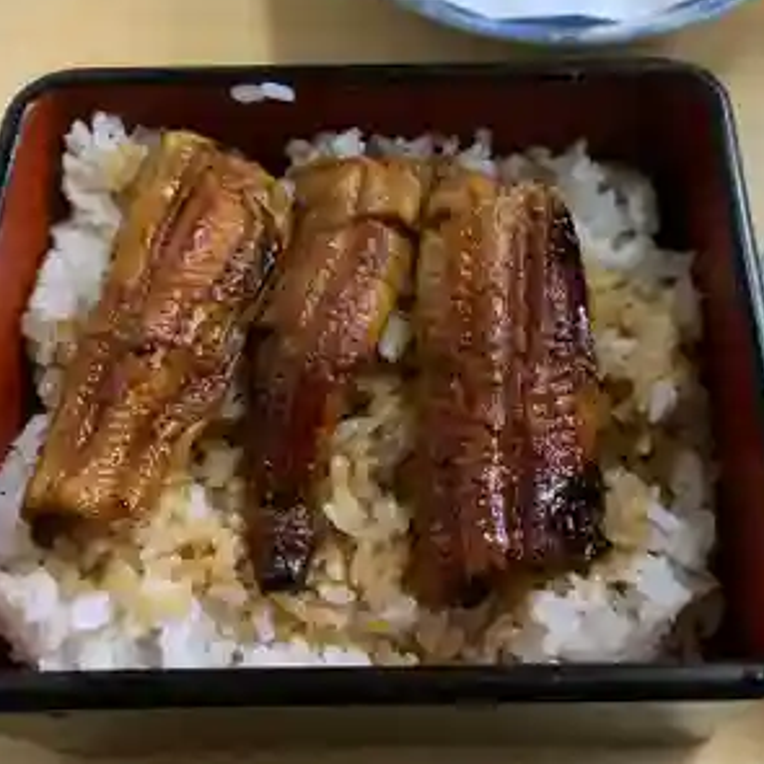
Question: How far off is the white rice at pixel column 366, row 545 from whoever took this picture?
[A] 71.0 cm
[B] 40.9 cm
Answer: B

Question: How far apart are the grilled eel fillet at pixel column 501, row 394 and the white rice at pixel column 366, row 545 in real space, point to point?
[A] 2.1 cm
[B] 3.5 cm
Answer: B

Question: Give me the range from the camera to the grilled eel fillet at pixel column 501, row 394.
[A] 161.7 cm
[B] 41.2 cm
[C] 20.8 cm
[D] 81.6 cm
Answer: B

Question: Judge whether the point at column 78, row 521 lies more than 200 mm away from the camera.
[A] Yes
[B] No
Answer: A

